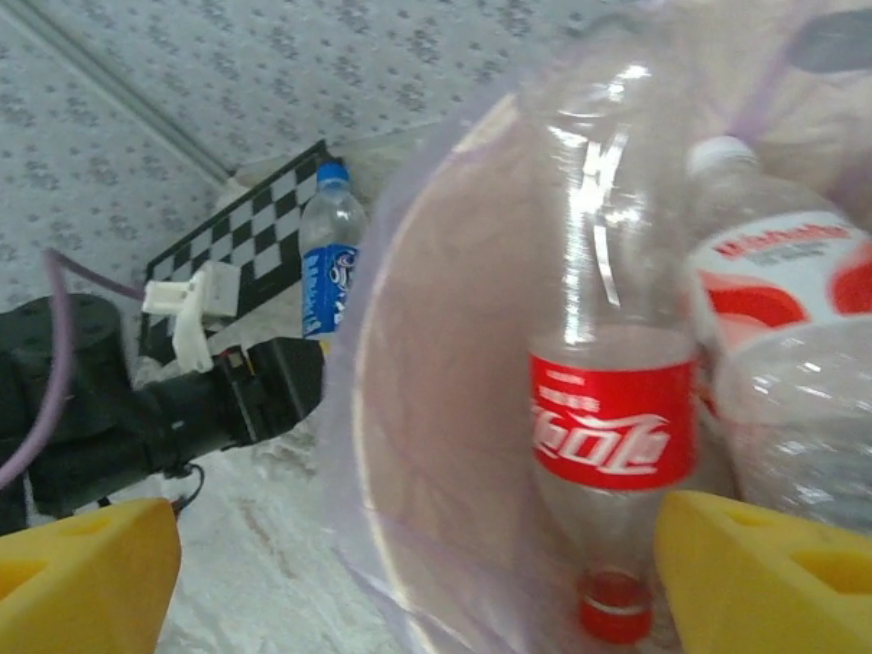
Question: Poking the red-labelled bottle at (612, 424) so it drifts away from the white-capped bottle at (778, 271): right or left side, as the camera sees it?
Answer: right

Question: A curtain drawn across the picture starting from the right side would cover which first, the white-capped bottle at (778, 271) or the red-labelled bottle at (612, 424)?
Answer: the white-capped bottle

